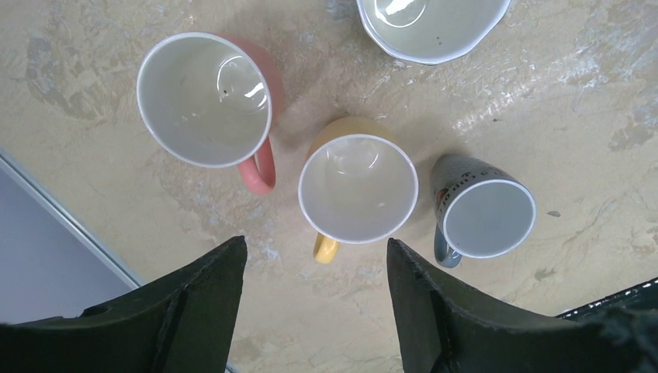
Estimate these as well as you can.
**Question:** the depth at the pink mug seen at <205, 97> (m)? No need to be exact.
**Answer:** 0.26

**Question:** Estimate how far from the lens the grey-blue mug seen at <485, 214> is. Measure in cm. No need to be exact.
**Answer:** 28

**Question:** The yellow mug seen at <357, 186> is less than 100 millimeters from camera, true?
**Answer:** no

